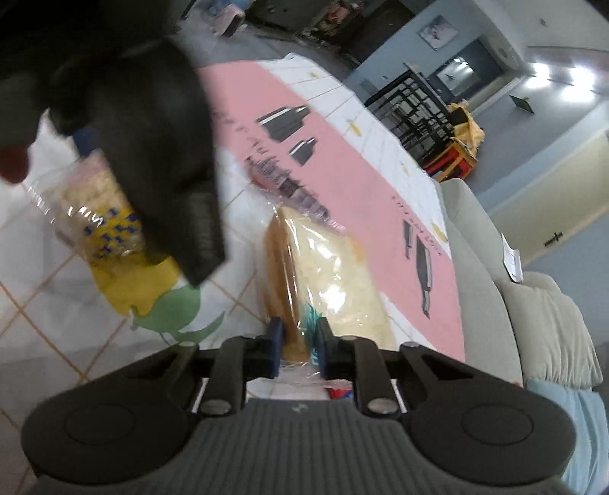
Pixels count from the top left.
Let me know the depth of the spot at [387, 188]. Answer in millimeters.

It's roughly 487 millimeters from the lens.

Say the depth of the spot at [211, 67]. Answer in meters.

Somewhere near 0.322 meters.

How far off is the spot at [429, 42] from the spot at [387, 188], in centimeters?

About 463.7 centimeters apart.

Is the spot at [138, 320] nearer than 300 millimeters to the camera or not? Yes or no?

Yes

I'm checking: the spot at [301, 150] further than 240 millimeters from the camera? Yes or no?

Yes

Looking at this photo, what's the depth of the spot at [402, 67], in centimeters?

Close to 357.5 centimeters.

